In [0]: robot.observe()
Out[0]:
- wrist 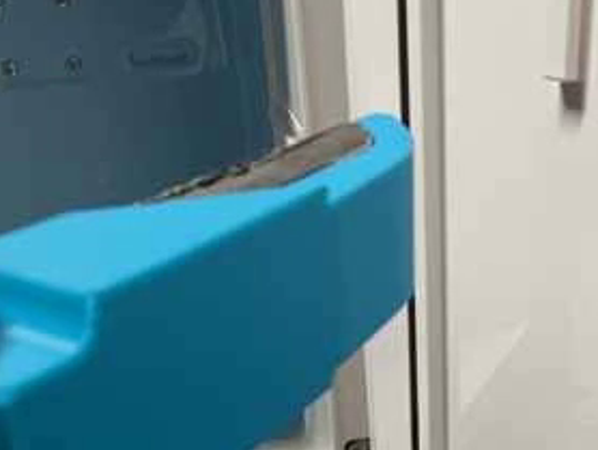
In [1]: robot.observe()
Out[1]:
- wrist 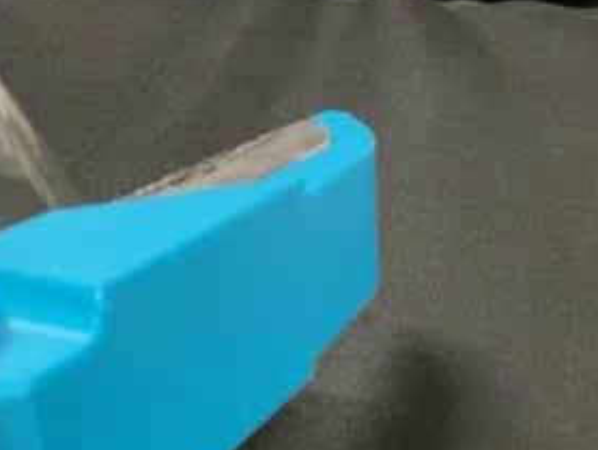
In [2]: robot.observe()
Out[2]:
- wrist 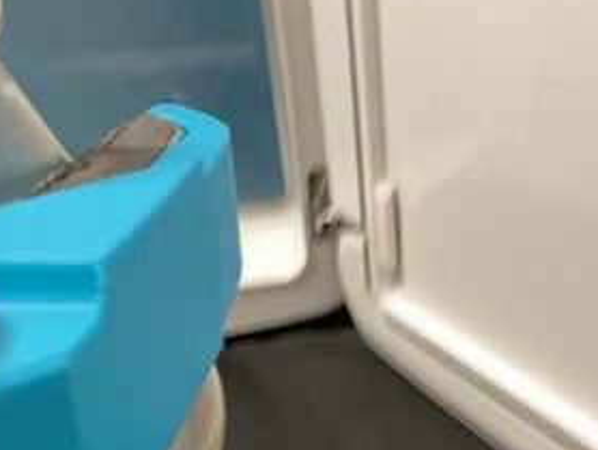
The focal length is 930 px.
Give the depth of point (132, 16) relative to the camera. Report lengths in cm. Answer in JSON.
{"value_cm": 56.8}

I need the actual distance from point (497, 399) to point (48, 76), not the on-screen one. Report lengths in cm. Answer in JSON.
{"value_cm": 35.4}

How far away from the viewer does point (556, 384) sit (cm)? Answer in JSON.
{"value_cm": 31.1}

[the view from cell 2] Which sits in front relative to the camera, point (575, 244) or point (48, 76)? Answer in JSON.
{"value": "point (575, 244)"}

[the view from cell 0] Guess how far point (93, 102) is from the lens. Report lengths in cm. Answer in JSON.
{"value_cm": 48.2}

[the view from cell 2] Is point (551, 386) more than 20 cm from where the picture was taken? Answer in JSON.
{"value": true}

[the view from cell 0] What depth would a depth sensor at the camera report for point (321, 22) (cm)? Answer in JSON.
{"value_cm": 28.7}

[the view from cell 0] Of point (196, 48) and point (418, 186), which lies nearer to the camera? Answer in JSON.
{"value": "point (418, 186)"}

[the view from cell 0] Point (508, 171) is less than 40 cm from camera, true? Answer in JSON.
{"value": true}

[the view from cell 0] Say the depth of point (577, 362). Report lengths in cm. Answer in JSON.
{"value_cm": 24.3}

